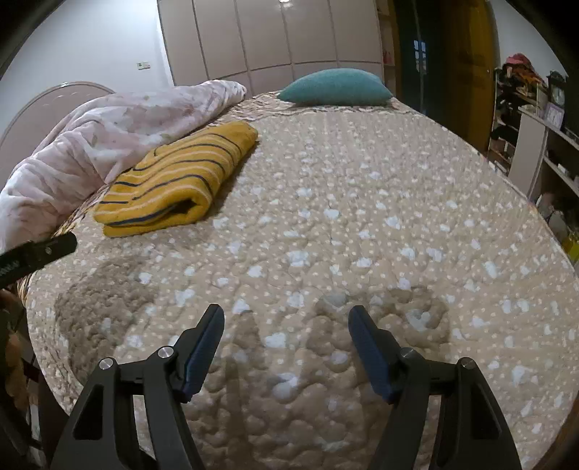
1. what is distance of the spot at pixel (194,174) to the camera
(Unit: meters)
0.225
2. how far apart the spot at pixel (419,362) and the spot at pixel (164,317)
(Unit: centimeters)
16.7
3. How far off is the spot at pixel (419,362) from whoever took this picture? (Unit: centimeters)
6.5
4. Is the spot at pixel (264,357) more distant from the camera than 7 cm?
yes
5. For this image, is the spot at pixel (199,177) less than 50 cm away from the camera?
yes
